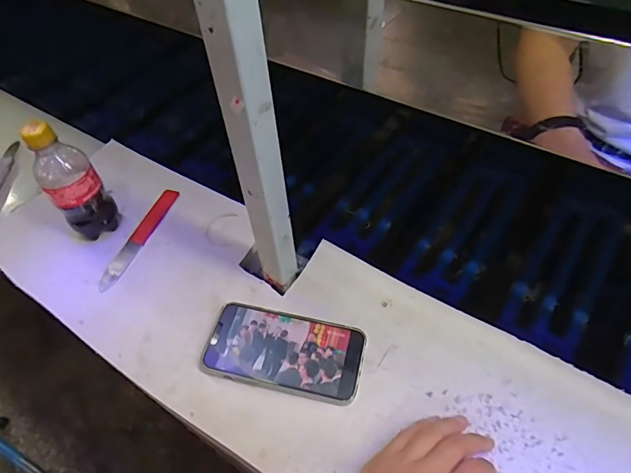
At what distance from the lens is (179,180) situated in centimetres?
62.6

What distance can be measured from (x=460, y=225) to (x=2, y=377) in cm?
126.6

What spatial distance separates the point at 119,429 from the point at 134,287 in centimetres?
76.0

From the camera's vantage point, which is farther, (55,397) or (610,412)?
(55,397)

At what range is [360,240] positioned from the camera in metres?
0.643

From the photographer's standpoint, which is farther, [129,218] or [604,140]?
[604,140]

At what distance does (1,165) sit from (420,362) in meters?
0.676

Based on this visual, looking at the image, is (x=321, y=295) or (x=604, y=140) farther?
(x=604, y=140)

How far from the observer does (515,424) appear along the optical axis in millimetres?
412

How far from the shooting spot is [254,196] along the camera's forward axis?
15.86 inches

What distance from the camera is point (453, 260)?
2.057 ft

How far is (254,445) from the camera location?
415mm

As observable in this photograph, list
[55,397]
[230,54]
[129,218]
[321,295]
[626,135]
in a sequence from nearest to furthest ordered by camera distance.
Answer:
[230,54] → [321,295] → [129,218] → [626,135] → [55,397]

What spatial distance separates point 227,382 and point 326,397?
10.1cm

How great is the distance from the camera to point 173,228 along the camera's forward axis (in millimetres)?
583

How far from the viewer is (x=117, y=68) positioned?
95.1 centimetres

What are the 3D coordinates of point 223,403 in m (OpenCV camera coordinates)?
(-0.091, 0.165, 0.438)

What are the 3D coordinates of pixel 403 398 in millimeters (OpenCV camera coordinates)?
(86, 158, 433)

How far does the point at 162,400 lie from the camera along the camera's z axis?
0.444 m

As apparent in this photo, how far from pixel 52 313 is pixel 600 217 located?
76.2 centimetres

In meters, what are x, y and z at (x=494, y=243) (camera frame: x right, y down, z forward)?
(0.259, 0.010, 0.643)

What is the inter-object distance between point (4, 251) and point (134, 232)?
17.0 centimetres

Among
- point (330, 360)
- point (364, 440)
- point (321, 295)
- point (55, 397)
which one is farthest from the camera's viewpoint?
point (55, 397)
